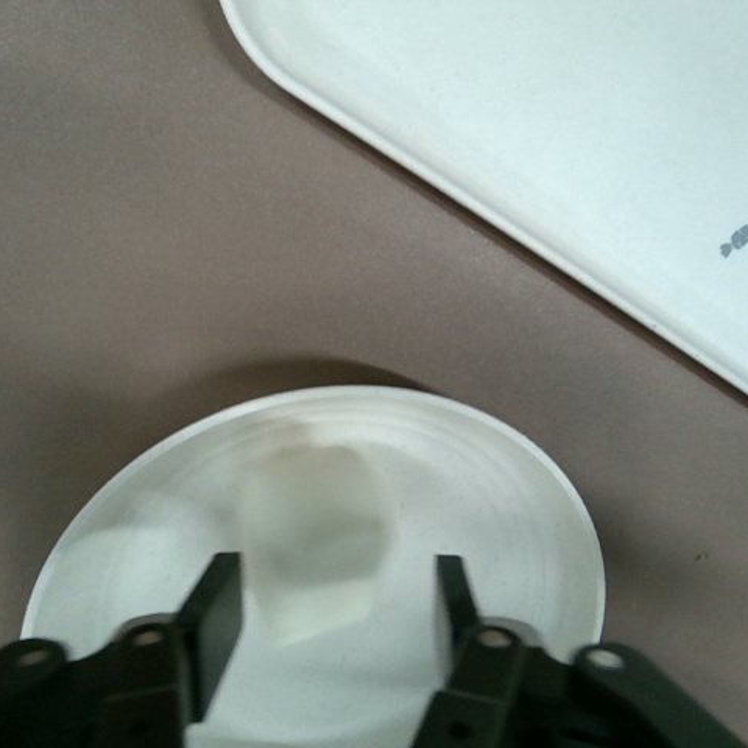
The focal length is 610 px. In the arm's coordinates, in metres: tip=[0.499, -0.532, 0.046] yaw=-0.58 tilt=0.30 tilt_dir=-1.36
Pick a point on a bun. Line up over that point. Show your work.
Bun: at (315, 538)
Spot straight below the gripper: (320, 543)
Gap right in the image ≈ -0.001 m
Gap up in the image ≈ 0.002 m
Image right, in the arm's axes = (cos(yaw), sin(yaw)) = (cos(-0.58), sin(-0.58)) = (0.836, -0.548)
Image up, in the arm's axes = (-sin(yaw), cos(yaw)) = (0.548, 0.836)
Move = gap right × image right + gap up × image up = -0.001 × (0.836, -0.548) + 0.002 × (0.548, 0.836) = (0.000, 0.002) m
New position = tip + move = (0.499, -0.532) + (0.000, 0.002) = (0.499, -0.530) m
Length of the move = √(0.000² + 0.002²) = 0.002 m
Already lined up (within 0.02 m)? 0.002 < 0.02, so yes
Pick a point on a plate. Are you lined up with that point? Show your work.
Plate: at (543, 515)
Spot straight below the gripper: (320, 543)
Gap right in the image ≈ 0.080 m
Gap up in the image ≈ -0.001 m
Image right, in the arm's axes = (cos(yaw), sin(yaw)) = (cos(-0.58), sin(-0.58)) = (0.836, -0.548)
Image up, in the arm's axes = (-sin(yaw), cos(yaw)) = (0.548, 0.836)
Move = gap right × image right + gap up × image up = 0.080 × (0.836, -0.548) + (-0.001) × (0.548, 0.836) = (0.066, -0.045) m
New position = tip + move = (0.499, -0.532) + (0.066, -0.045) = (0.565, -0.577) m
Length of the move = √(0.066² + (-0.045)²) = 0.080 m
Lined up (within 0.02 m)? 0.080 ≥ 0.02, so no
